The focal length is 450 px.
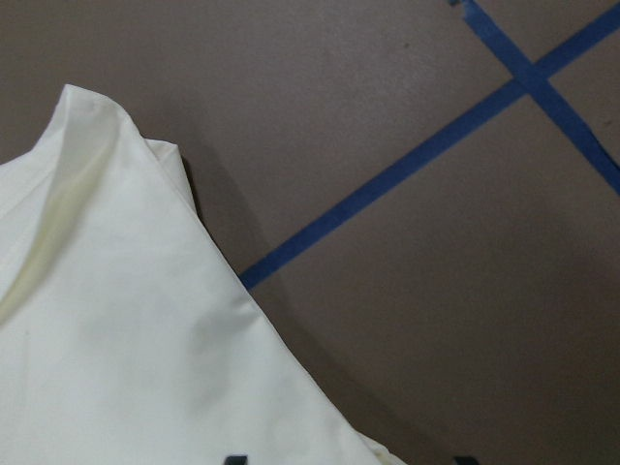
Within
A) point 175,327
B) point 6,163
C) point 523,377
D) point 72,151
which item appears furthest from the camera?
point 6,163

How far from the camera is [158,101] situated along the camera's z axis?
0.26 meters

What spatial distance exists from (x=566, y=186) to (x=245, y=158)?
15.7 centimetres

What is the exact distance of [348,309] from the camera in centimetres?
21.7

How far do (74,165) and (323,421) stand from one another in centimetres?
19.3

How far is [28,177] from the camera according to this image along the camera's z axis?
0.27 metres

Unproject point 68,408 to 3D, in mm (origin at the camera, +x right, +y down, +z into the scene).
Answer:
(-130, 95, 239)

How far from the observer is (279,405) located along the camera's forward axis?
21.3 centimetres

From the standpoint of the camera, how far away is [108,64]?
27.6 centimetres

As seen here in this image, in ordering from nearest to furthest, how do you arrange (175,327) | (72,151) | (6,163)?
(175,327) < (72,151) < (6,163)

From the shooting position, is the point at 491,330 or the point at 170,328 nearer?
the point at 491,330

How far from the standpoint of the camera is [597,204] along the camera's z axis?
0.20m

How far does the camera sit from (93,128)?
248 millimetres

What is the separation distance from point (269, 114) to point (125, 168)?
0.08 meters

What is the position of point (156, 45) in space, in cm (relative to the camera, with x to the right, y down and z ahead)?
(-9.3, -11.1, 26.8)

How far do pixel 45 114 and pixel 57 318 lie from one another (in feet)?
0.43

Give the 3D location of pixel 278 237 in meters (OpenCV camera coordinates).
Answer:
(-0.017, 0.004, 0.232)

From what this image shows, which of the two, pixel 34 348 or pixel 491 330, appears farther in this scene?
pixel 34 348

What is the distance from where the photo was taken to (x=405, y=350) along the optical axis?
0.21m

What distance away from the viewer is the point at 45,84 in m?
0.29

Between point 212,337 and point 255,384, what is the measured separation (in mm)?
31

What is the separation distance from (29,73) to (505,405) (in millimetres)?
339

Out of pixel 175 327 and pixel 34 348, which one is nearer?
pixel 175 327
